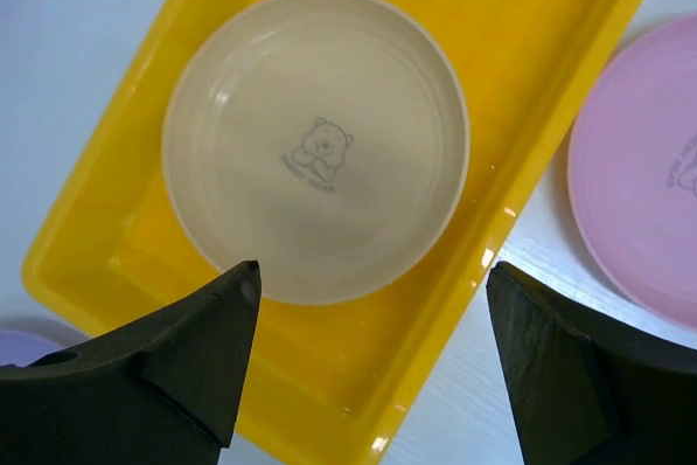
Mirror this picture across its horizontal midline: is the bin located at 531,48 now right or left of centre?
right
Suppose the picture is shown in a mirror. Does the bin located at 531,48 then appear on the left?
yes
